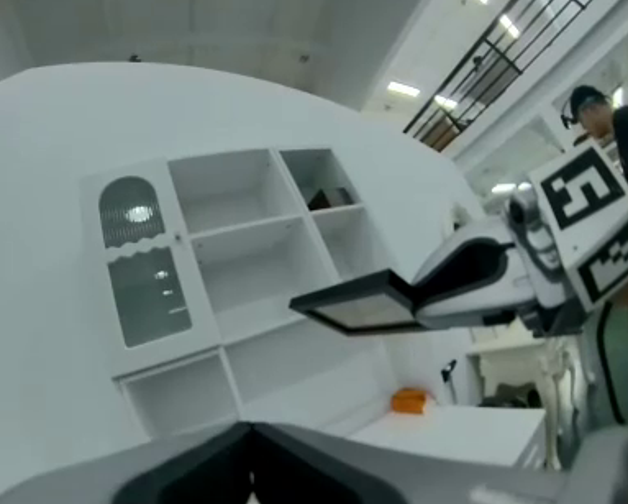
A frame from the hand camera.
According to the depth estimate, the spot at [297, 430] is 8.7 centimeters from the camera.
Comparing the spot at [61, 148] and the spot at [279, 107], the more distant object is the spot at [279, 107].
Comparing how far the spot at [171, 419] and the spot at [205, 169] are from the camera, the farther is the spot at [205, 169].
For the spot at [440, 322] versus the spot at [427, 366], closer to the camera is the spot at [440, 322].
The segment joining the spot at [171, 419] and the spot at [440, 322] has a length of 82.1 centimeters.
